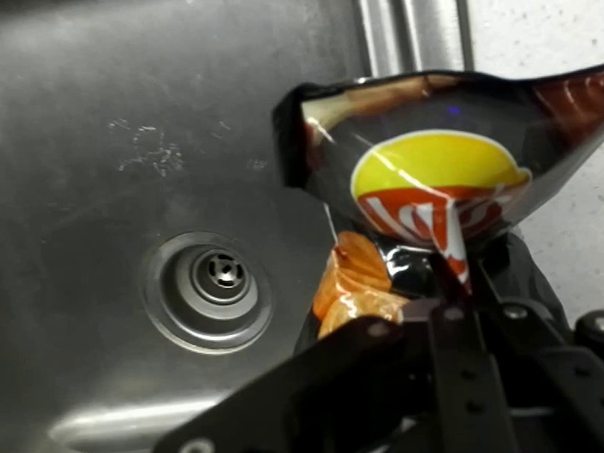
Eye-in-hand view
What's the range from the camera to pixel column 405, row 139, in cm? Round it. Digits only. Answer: 14
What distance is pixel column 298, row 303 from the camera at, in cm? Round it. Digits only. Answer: 45
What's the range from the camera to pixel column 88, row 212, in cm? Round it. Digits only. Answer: 46
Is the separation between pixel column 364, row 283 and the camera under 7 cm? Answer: no
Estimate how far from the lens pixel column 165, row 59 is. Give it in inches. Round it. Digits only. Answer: 16
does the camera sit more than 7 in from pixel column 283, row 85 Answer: yes
